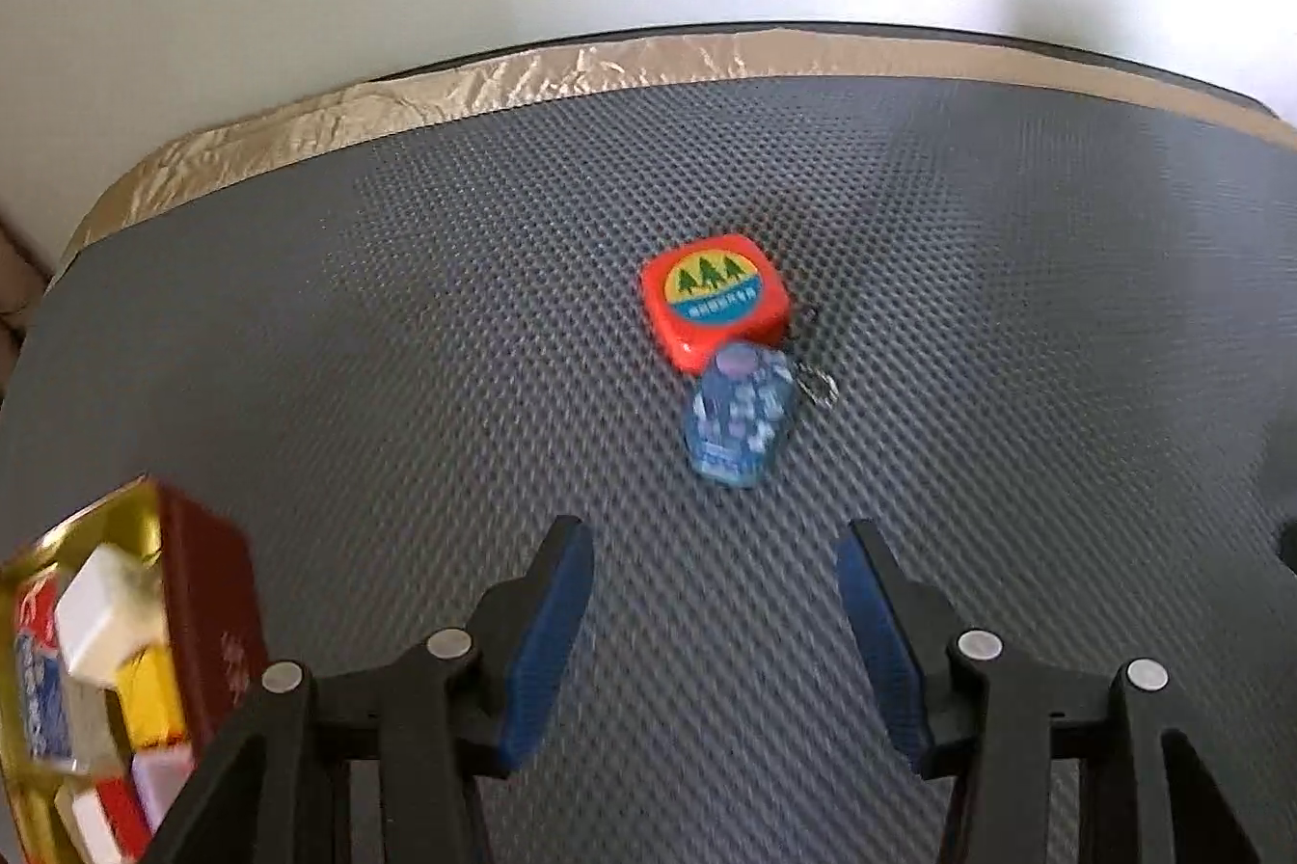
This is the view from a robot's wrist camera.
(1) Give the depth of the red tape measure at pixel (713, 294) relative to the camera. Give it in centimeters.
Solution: 20.5
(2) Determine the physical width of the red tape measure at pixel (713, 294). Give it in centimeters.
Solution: 4.9
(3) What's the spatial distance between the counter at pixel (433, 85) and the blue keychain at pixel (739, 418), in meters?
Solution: 0.311
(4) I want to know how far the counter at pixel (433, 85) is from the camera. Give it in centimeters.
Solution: 32.6
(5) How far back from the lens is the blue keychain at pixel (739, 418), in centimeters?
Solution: 18.1
